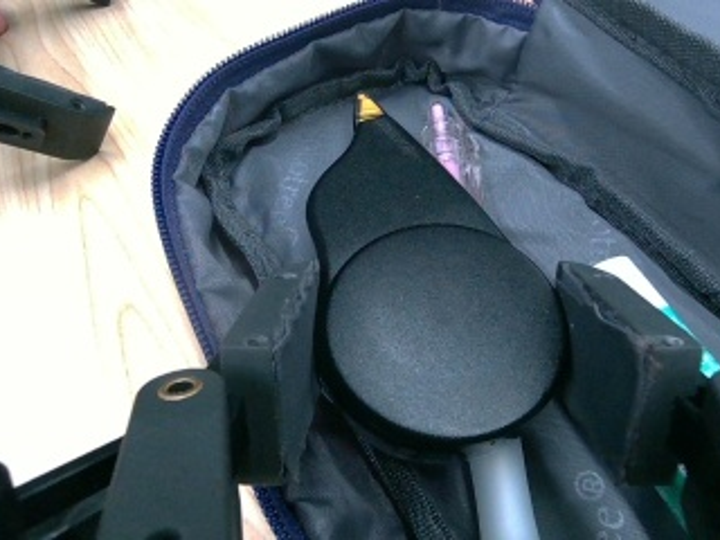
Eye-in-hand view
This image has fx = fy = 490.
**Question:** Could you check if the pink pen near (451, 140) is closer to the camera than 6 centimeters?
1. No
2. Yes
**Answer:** 1

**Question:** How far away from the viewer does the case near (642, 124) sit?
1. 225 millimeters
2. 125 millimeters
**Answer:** 2

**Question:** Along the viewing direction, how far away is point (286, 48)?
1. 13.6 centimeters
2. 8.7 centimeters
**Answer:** 1

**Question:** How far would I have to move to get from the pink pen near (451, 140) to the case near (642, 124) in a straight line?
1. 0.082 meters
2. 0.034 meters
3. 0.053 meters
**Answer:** 3

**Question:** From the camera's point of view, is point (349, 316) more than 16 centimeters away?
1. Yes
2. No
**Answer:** 2

